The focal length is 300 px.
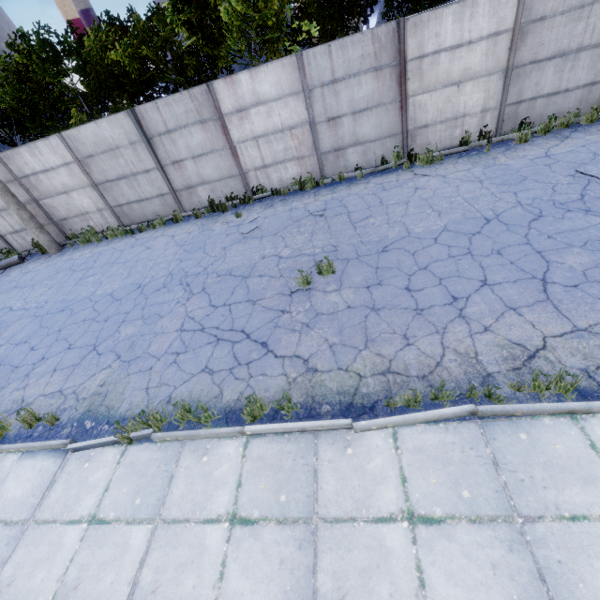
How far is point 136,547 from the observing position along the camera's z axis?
3.54m

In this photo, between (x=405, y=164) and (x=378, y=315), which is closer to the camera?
(x=378, y=315)

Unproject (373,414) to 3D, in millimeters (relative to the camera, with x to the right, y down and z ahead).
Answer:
(985, 1537, 4016)

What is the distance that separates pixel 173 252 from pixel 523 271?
9.14 m

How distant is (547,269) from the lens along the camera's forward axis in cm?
514

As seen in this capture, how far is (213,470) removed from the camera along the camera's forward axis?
4008 mm

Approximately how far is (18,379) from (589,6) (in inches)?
654

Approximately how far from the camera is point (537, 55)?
8.45m

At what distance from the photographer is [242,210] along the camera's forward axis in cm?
1088

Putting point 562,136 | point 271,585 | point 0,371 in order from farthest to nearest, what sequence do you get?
point 562,136, point 0,371, point 271,585

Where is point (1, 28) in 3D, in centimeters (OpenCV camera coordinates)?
(-6756, -6141, 6788)

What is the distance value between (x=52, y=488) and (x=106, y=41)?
14.9m

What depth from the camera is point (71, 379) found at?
6.18 m

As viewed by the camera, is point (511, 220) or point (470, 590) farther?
point (511, 220)

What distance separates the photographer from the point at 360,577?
113 inches

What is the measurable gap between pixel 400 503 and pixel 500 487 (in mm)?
1030

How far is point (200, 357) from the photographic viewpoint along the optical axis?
5691 mm

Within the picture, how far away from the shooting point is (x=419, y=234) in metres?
6.88

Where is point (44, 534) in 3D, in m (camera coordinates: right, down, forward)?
(-3.35, 3.08, 3.94)

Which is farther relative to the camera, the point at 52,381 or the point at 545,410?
the point at 52,381

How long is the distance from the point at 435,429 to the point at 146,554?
370 cm

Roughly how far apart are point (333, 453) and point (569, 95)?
40.5 feet

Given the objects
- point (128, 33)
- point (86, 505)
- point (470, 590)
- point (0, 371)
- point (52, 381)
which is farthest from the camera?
point (128, 33)
